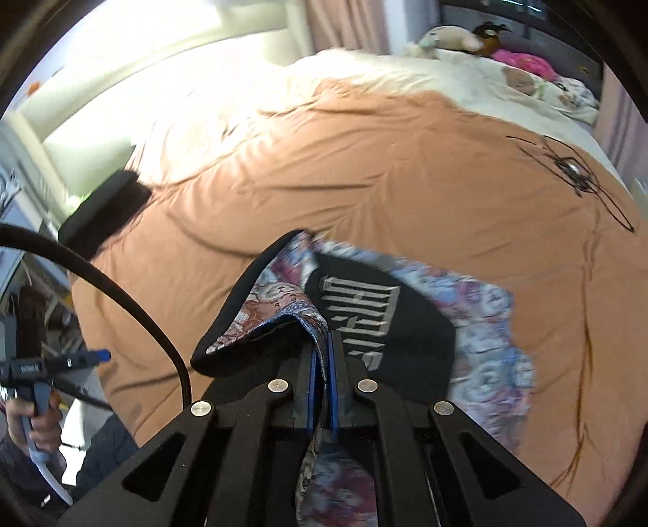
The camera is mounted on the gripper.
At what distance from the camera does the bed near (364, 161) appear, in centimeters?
Roughly 40.9 centimeters.
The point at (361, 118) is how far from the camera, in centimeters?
Roughly 51.4 centimeters.
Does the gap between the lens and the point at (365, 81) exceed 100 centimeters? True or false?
False.
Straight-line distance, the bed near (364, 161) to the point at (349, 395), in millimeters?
Roughly 413 millimeters.
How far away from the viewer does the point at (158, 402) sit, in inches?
Roughly 8.9 inches.
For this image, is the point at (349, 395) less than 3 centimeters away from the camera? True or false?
False.
